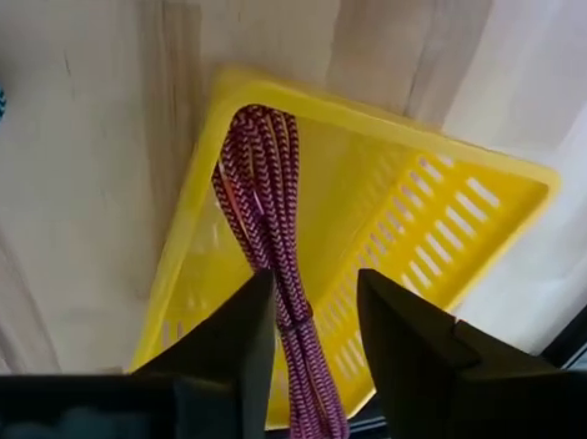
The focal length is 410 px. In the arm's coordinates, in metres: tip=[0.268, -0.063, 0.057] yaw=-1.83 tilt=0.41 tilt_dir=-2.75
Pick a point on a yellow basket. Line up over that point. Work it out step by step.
Yellow basket: at (426, 198)
Where the gripper would land: (303, 243)
Gap right in the picture ≈ 0.059 m
Gap up in the picture ≈ -0.012 m (measured parallel to the ground, though from here the point appears above the landing spot)
Picture right, in the arm's axes = (cos(yaw), sin(yaw)) = (cos(-1.83), sin(-1.83)) = (-0.256, -0.967)
Picture up, in the arm's axes = (-sin(yaw), cos(yaw)) = (0.967, -0.256)
Move = gap right × picture right + gap up × picture up = 0.059 × (-0.256, -0.967) + (-0.012) × (0.967, -0.256) = (-0.027, -0.054) m
Goal = tip + move = (0.268, -0.063) + (-0.027, -0.054) = (0.241, -0.117) m
Length of the move = √((-0.027)² + (-0.054)²) = 0.060 m
Lined up to begin with (within 0.02 m)? 0.060 ≥ 0.02, so no
